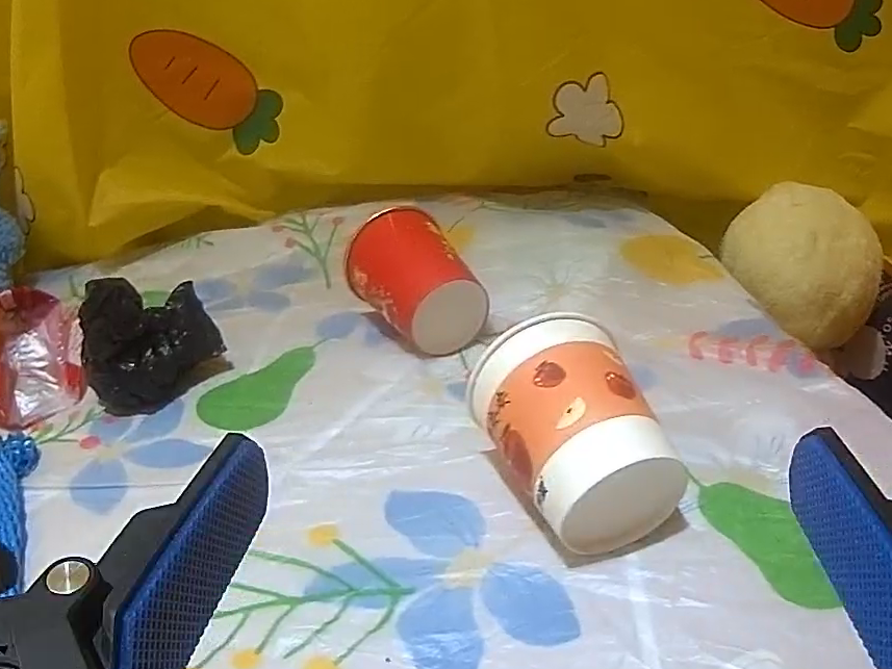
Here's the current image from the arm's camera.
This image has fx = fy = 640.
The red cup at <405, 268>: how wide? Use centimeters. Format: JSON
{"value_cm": 5.8}
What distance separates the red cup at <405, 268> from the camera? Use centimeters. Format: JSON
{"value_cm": 37.4}
